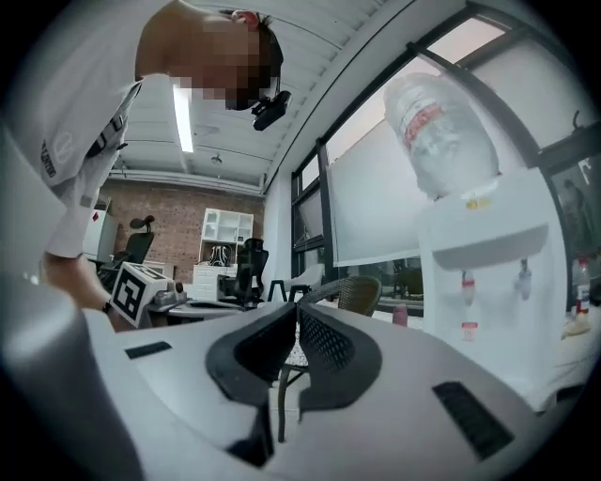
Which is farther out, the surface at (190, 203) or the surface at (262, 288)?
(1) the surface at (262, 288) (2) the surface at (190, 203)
(2)
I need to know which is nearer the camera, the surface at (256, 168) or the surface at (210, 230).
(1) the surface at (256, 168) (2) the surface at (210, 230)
(2)
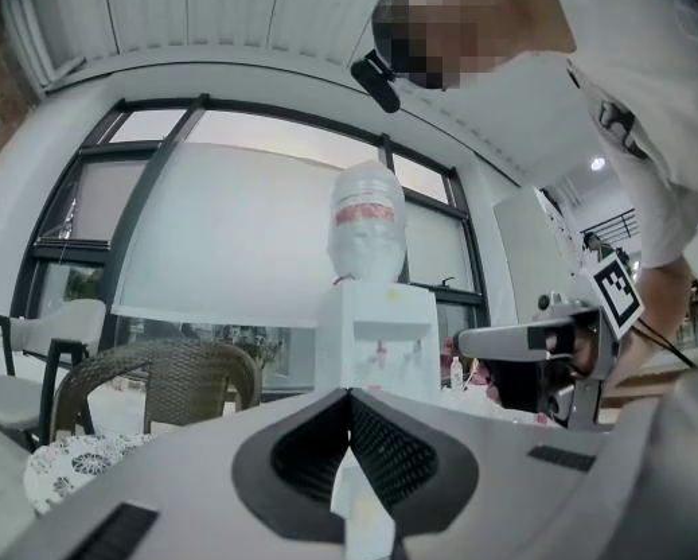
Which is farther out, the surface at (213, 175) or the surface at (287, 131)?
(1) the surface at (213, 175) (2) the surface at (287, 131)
(2)
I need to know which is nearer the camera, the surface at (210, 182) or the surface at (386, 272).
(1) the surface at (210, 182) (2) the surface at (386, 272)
(2)
